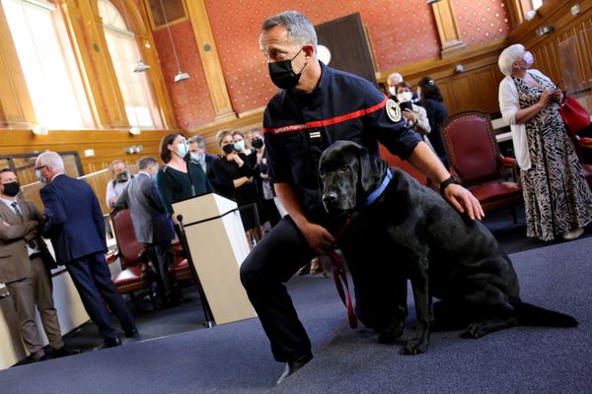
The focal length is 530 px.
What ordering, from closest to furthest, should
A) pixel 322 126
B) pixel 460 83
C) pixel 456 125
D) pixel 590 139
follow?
pixel 322 126 → pixel 590 139 → pixel 456 125 → pixel 460 83

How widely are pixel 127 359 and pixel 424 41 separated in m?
10.5

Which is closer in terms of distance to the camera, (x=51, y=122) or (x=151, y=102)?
(x=51, y=122)

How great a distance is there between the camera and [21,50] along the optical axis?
9.40 metres

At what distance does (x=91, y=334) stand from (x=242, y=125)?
8.90m

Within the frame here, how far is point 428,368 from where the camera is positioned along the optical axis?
5.15 feet

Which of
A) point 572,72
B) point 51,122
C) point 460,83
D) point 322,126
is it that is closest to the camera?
point 322,126

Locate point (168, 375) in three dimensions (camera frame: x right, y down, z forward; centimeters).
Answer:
(-68, 95, 279)

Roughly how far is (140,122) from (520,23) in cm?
875

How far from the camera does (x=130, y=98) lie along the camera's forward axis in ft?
41.4

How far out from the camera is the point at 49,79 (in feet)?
32.9

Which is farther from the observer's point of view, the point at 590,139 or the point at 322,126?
the point at 590,139

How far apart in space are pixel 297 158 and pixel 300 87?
267mm

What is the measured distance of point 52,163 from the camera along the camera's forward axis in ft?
14.1

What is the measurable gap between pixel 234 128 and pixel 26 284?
947 cm

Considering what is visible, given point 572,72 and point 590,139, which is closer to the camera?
point 590,139

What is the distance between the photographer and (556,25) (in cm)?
759

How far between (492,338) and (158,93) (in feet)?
42.7

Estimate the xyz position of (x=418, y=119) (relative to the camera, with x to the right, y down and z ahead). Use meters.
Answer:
(1.16, -0.73, 4.98)

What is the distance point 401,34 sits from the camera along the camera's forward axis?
1209 cm

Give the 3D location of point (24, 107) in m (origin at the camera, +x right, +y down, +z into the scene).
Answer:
(-4.63, -1.52, 8.95)

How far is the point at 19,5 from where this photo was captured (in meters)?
9.59

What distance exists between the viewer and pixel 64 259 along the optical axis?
422 cm
